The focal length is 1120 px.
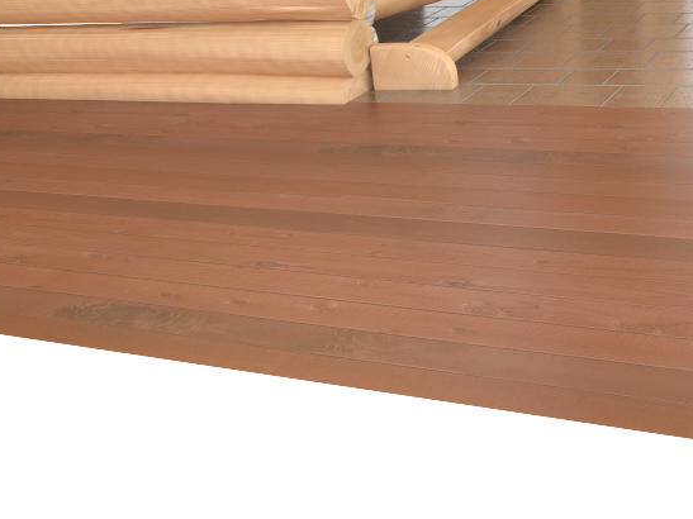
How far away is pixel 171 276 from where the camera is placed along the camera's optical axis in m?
4.34

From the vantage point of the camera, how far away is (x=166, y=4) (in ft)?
22.6

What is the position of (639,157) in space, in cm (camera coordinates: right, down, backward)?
(132, -46, -499)

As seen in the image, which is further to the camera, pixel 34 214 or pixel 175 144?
pixel 175 144

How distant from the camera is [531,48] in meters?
7.32

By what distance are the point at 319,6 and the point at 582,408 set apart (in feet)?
12.7

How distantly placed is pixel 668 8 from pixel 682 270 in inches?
189

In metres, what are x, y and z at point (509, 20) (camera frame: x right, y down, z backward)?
(1.17, -1.71, -7.91)

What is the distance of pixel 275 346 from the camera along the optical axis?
12.0ft

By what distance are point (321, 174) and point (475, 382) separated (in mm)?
2240

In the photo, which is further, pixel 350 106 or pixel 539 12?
pixel 539 12

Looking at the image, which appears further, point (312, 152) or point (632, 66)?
point (632, 66)

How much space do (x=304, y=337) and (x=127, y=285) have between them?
3.08ft

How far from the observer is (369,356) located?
138 inches

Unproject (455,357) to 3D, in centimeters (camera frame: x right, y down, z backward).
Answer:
(33, 30, -344)

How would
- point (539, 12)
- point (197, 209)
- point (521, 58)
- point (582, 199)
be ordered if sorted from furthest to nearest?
point (539, 12) → point (521, 58) → point (197, 209) → point (582, 199)

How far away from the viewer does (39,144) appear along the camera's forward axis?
21.2 feet

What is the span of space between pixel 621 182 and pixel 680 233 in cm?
63

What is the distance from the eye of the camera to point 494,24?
747 centimetres

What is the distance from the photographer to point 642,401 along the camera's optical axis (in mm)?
3062

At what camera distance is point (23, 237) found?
499cm

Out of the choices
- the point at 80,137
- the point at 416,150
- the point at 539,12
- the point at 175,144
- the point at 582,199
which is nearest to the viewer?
the point at 582,199

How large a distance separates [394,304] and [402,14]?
18.6 ft
